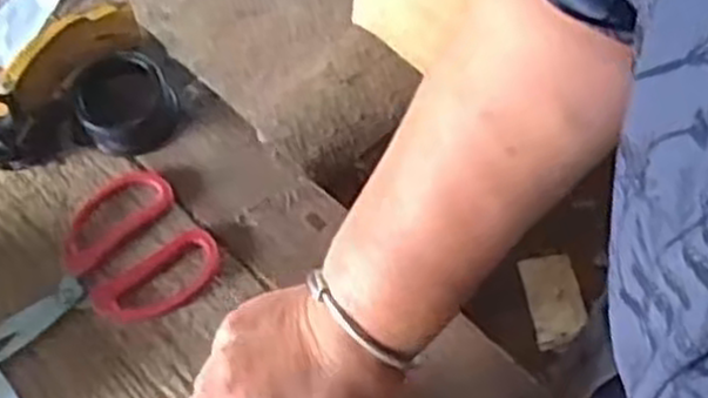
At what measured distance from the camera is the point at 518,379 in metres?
0.665

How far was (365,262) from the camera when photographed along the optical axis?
1.397 feet

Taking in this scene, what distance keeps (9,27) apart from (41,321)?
256mm

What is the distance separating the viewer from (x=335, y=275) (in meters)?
0.440

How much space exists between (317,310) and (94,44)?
41.1 centimetres

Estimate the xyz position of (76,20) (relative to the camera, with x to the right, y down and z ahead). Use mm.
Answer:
(-214, -138, 726)

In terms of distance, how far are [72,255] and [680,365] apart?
1.798 feet

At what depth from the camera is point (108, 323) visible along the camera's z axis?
26.97 inches

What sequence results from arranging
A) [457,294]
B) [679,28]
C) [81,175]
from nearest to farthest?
[679,28]
[457,294]
[81,175]

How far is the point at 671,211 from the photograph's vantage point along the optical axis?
0.249 meters

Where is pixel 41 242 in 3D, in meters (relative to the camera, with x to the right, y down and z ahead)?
(-0.238, 0.033, 0.715)

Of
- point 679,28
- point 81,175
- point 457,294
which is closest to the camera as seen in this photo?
point 679,28

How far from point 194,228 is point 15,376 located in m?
0.165

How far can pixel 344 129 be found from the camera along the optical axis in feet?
4.643

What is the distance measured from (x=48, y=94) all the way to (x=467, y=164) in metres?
0.482

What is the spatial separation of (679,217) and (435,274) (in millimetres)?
178

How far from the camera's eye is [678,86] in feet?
0.840

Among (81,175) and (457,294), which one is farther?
(81,175)

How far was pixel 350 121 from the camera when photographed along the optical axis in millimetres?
1421

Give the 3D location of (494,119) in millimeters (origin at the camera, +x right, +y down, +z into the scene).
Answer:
(60, -34, 390)

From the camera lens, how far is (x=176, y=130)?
742 mm
